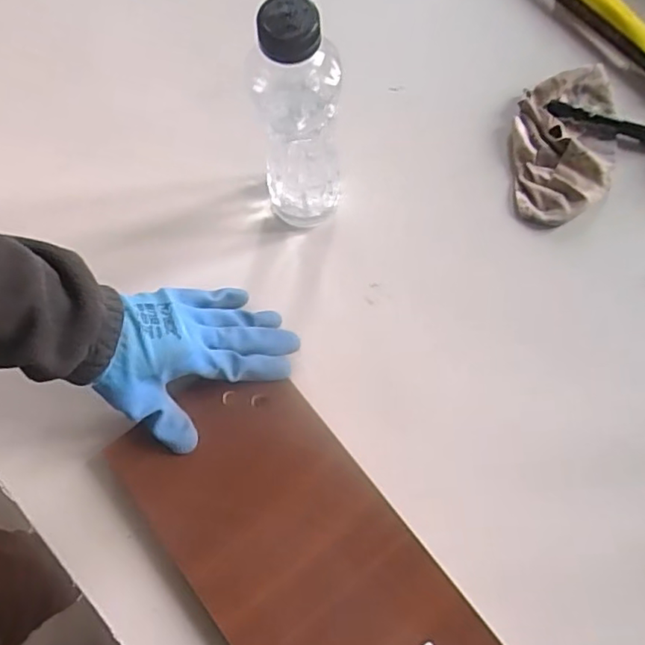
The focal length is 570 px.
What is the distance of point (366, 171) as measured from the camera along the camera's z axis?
580 mm

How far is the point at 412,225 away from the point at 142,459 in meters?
0.33

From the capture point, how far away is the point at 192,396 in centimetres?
48.6

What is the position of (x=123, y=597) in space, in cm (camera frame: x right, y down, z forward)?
(-15.8, 21.8, 45.5)

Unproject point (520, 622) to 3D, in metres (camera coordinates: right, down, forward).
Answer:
(0.150, 0.227, 0.433)

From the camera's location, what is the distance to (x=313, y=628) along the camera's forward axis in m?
0.43

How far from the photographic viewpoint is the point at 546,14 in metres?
0.65

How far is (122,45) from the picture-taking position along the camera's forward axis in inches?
40.62

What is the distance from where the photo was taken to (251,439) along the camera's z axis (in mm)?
476

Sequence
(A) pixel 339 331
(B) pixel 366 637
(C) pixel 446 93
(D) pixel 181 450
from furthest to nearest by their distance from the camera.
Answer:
1. (C) pixel 446 93
2. (A) pixel 339 331
3. (D) pixel 181 450
4. (B) pixel 366 637

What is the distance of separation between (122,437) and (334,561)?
0.661 ft

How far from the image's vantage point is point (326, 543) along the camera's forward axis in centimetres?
44.6

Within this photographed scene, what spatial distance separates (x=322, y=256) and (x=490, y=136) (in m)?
0.22

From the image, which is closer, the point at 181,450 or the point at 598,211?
the point at 181,450

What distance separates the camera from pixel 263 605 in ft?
1.43

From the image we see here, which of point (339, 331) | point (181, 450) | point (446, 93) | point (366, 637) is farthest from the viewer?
point (446, 93)

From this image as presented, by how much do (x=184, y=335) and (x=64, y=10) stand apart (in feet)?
2.81

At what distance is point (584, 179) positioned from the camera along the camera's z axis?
1.833 ft

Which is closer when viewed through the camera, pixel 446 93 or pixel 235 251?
pixel 235 251

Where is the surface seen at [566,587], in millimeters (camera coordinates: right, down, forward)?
(188, 204, 440)

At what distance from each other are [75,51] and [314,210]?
2.606ft

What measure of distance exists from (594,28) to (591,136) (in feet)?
0.47
